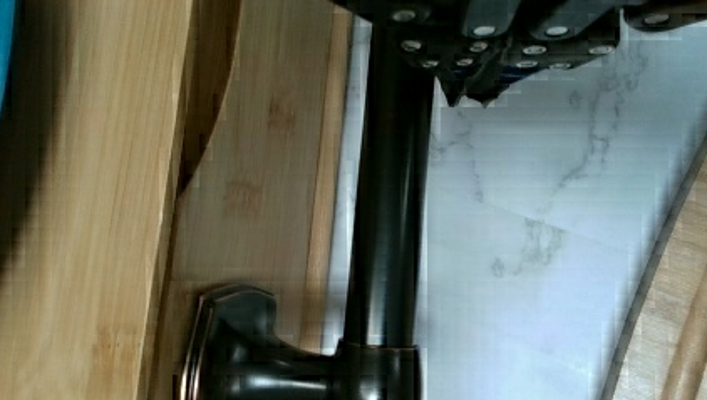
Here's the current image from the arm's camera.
Along the camera's viewing axis, point 99,263 is 14 cm out.
The estimated depth of point 111,109 from the camera is 14 cm.
The estimated depth of point 91,256 from the camera is 14 cm.
Measured from the camera, point 134,258 is 14 cm away.
Along the camera's viewing axis, point 89,263 is 14 cm out.
Point 98,119 sits 15 cm from the camera.
